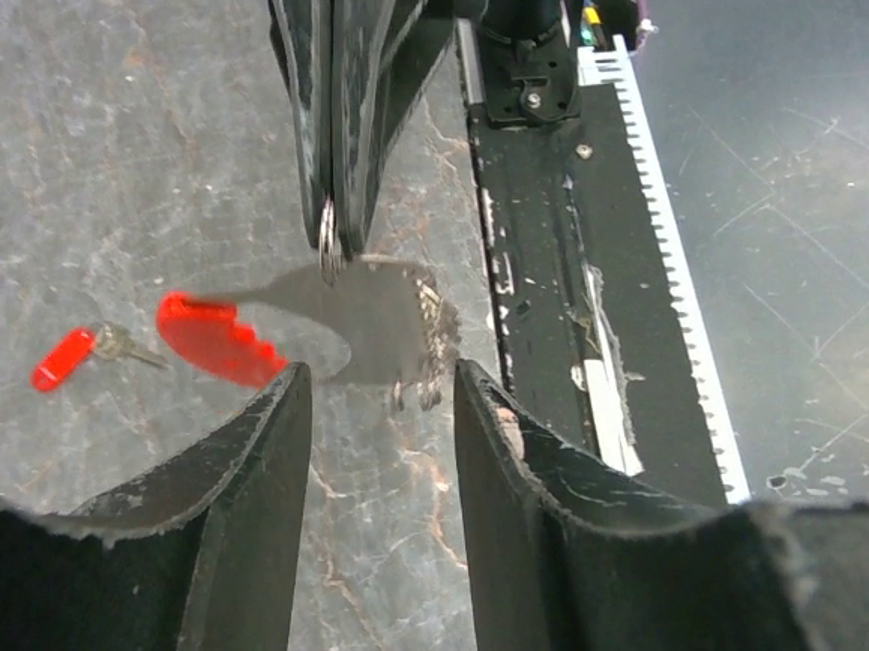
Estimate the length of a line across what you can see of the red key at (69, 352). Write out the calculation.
Physical span ≈ 4.9 cm
Opposite edges: (35, 387), (91, 331)
Span in pixels = √((91 - 35)² + (387 - 331)²) = 79 px
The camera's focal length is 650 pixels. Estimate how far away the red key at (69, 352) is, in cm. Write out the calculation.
Depth = focal length × physical span / span in pixels = 650 × 4.9 / 79 = 40.3 cm
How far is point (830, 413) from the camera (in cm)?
38.4
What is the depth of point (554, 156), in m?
0.47
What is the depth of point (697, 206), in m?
0.45
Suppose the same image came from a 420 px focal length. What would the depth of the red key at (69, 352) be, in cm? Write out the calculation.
Depth = focal length × physical span / span in pixels = 420 × 4.9 / 79 = 26.1 cm
